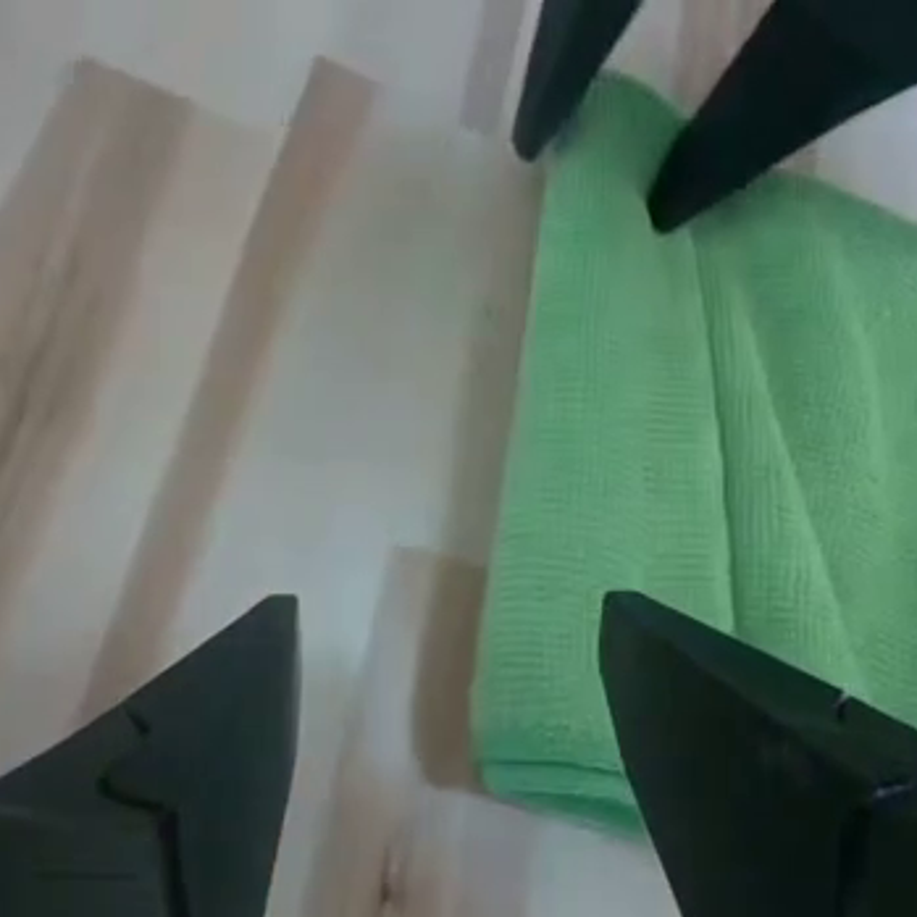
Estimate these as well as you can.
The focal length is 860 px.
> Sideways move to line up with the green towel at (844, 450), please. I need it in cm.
9.7 cm right.
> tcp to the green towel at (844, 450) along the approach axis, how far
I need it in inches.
About 3.5 in.
